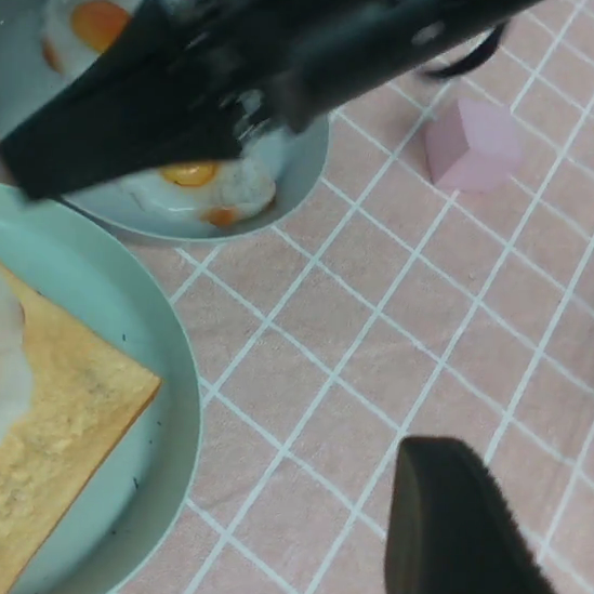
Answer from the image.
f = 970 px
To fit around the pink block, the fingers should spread 5 cm.
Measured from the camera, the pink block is 51 cm away.
